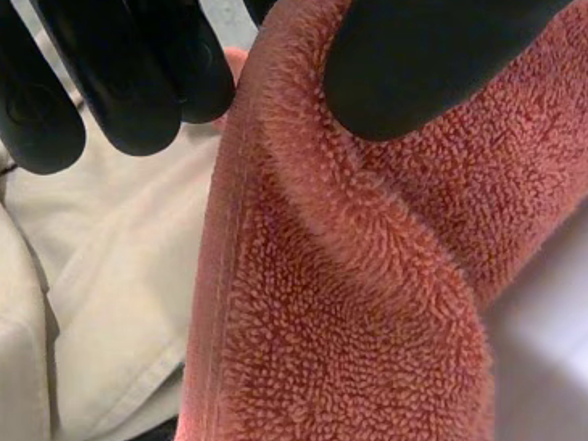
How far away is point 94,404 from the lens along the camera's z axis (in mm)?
221

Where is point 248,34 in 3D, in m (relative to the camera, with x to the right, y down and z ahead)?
(-0.050, -0.207, 0.689)

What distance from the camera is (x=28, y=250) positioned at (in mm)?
277

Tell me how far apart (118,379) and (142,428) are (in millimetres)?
24

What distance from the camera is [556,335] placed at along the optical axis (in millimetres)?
199

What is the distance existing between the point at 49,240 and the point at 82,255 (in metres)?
0.049

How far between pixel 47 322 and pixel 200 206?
0.252ft

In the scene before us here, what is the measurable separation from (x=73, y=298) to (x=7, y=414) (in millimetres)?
54

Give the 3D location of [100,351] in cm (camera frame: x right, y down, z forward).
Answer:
(-6.9, 4.7, 22.5)

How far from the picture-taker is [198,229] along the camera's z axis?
0.253 meters

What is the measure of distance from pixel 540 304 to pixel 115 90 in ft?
0.491

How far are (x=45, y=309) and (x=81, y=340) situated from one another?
29mm

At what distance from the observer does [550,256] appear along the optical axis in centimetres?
21.4

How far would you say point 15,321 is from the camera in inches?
8.91

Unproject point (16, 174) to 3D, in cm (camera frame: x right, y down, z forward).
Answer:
(-15.9, -2.6, 34.5)

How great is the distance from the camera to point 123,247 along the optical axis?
0.250 m

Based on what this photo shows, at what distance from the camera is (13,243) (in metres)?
0.276

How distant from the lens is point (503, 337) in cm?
20.6
